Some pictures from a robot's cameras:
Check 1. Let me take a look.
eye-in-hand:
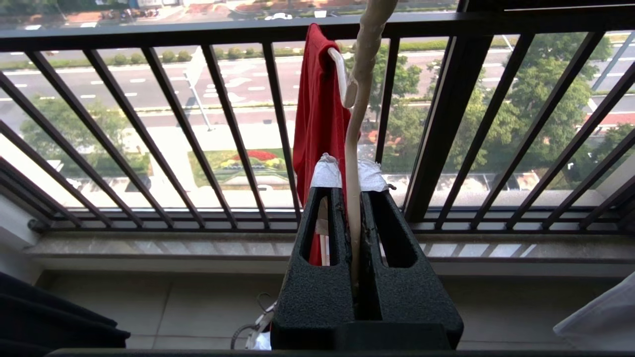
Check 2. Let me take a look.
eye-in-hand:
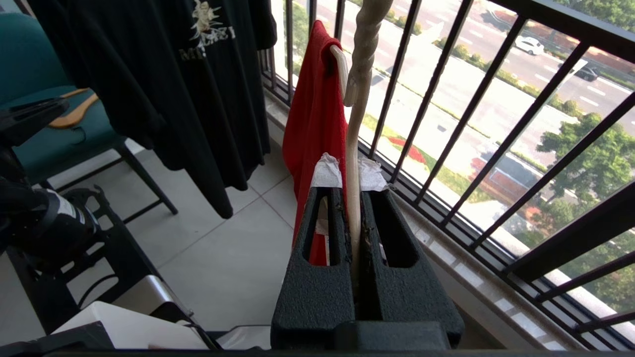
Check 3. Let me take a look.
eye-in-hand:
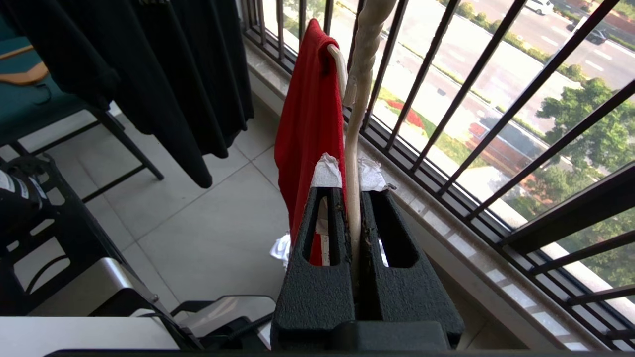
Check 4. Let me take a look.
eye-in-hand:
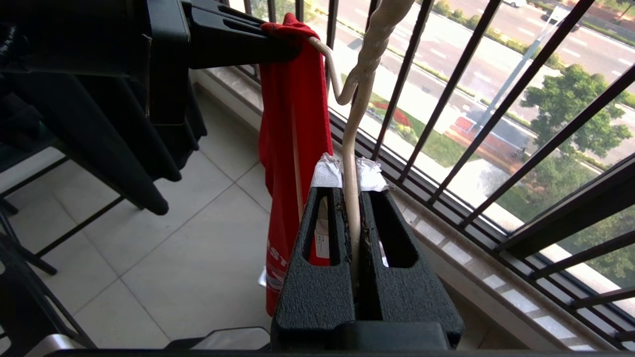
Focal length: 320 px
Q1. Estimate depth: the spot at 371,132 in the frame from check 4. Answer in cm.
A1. Around 114.1 cm.

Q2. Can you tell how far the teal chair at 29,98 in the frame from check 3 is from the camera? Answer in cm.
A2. Roughly 90.9 cm from the viewpoint.

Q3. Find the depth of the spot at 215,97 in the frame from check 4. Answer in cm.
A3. 157.5 cm, roughly.

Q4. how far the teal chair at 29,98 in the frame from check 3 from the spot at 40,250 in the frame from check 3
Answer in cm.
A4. roughly 75.1 cm

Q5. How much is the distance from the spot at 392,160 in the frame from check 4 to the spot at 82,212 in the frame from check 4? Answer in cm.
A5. About 127.6 cm apart.

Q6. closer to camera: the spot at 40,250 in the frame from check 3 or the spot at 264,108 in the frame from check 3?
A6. The spot at 40,250 in the frame from check 3 is closest.

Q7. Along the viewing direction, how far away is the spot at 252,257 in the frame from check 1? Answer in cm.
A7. Its depth is about 120.9 cm.

